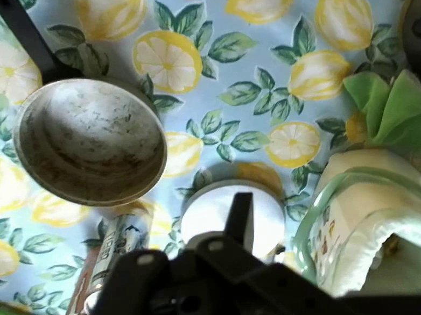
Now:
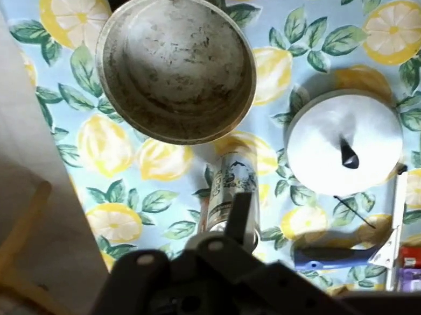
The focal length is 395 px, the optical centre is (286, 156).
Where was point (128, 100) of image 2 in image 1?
[37, 154]
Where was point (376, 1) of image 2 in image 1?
[282, 118]
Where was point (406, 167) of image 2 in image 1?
[284, 248]
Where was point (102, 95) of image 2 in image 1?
[10, 141]
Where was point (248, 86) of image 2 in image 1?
[159, 162]
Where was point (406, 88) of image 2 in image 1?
[295, 188]
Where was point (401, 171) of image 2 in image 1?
[280, 251]
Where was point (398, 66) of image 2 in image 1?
[291, 170]
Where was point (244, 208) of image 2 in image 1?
on the gripper
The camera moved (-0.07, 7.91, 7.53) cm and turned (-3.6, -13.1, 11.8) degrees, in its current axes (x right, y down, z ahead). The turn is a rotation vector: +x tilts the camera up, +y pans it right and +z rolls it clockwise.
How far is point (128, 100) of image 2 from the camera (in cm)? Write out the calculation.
In image 1: (37, 154)
Lens distortion: small
With the camera's turn undone = (37, 154) rotated by (3.6, 13.1, -11.8) degrees = (151, 168)
Shift in y = 168 − 100 = 68 px
Pixels from centre = 168 − 156 = 12 px
Depth = (focal length × move down − pixels from centre × move ahead) / shift = (395 × 7.91 − 12 × 7.53) / 68 = (3124.45 − 90.36) / 68 = 3034.09 / 68 = 44.6 cm
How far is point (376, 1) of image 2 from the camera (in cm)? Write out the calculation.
In image 1: (282, 118)
Lens distortion: small
With the camera's turn undone = (282, 118) rotated by (3.6, 13.1, -11.8) degrees = (363, 84)
Shift in y = 84 − 1 = 83 px
Pixels from centre = 84 − 156 = -72 px
Depth = (focal length × move down − pixels from centre × move ahead) / shift = (395 × 7.91 − (-72) × 7.53) / 83 = (3124.45 − (-542.16)) / 83 = 3666.61 / 83 = 44.2 cm
